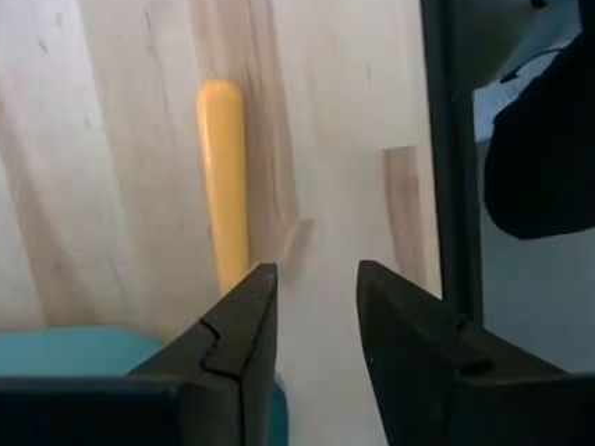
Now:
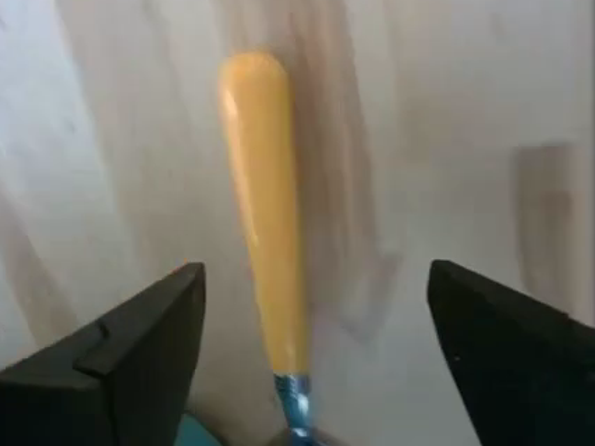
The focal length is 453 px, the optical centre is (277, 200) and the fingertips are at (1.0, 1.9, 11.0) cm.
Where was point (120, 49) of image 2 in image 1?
[129, 73]
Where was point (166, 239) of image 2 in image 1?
[150, 205]
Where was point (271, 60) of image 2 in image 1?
[232, 86]
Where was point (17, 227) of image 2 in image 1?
[35, 196]
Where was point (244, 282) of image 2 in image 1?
[203, 236]
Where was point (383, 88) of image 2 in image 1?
[302, 107]
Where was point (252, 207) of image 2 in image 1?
[215, 190]
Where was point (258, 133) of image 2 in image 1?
[222, 132]
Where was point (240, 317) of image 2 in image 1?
[198, 264]
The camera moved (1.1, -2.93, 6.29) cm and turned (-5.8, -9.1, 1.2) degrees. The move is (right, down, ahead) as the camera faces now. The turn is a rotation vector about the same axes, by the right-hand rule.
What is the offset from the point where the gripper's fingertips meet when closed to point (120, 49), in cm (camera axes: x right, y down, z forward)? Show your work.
In image 1: (129, 73)
Lens distortion: small
With the camera's turn undone = (129, 73) rotated by (5.8, 9.1, -1.2) degrees = (199, 30)
Disparity in x = 199 - 120 = 79 px
Pixels from centre = 199 - 277 = -78 px
Depth = (focal length · move right - pixels from centre · move ahead) / disparity = (453 · 1.1 - (-78) · 6.29) / 79 = (498.3 - (-490.62)) / 79 = 988.92 / 79 = 12.5 cm
Right of the camera = (x - centre x) · depth / focal length = (120 - 277) · 12.5 / 453 = -4.3 cm
Down from the camera = (y - centre y) · depth / focal length = (49 - 200) · 12.5 / 453 = -4.2 cm
Offset = (right, down, depth) - fingertips = (-4.3, -4.2, 12.5) - (1.0, 1.9, 11.0) = (-5.3, -6.1, 1.5) cm
Would closing now pinch that exact spot? no
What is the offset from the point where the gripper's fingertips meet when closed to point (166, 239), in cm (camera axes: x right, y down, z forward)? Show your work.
In image 1: (150, 205)
Lens distortion: small
With the camera's turn undone = (150, 205) rotated by (5.8, 9.1, -1.2) degrees = (224, 161)
Disparity in y = 161 - 239 = -78 px
Pixels from centre = 161 - 200 = -39 px
Depth = (focal length · move down - pixels from centre · move ahead) / disparity = (453 · (-2.93) - (-39) · 6.29) / (-78) = (-1327.29 - (-245.31)) / (-78) = -1081.98 / (-78) = 13.9 cm
Right of the camera = (x - centre x) · depth / focal length = (166 - 277) · 13.9 / 453 = -3.4 cm
Down from the camera = (y - centre y) · depth / focal length = (239 - 200) · 13.9 / 453 = 1.2 cm
Offset = (right, down, depth) - fingertips = (-3.4, 1.2, 13.9) - (1.0, 1.9, 11.0) = (-4.4, -0.7, 2.9) cm
Would closing now pinch that exact spot? no
